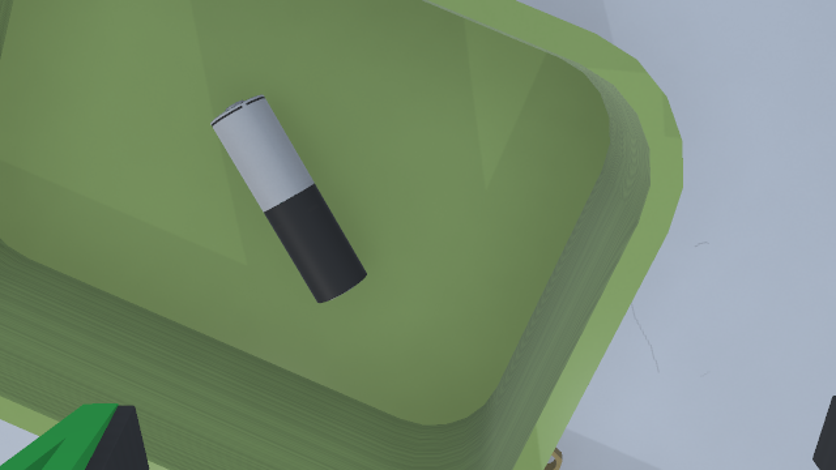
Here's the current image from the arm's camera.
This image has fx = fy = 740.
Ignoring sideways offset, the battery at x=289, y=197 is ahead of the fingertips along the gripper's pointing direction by thirteen centimetres.
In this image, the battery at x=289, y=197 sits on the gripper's left.
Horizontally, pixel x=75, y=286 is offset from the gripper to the left.
